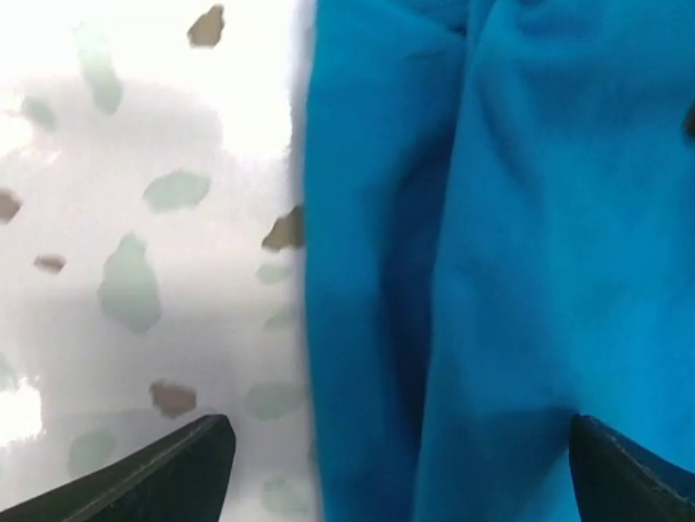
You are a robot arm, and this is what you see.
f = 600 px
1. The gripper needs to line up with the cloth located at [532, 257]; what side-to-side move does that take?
right: 3.2 cm
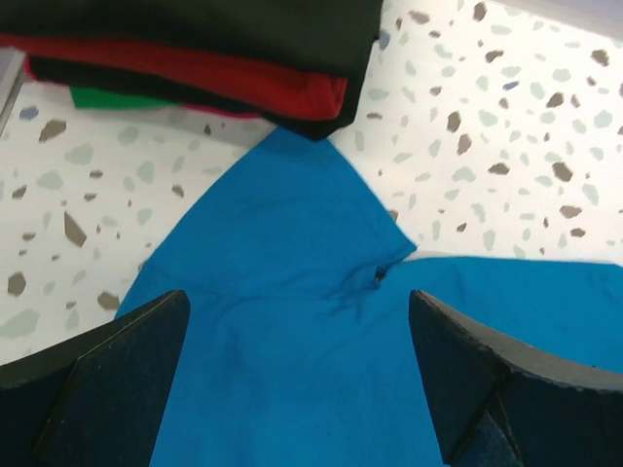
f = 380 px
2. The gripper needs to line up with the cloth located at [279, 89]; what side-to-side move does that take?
left: 1.4 cm
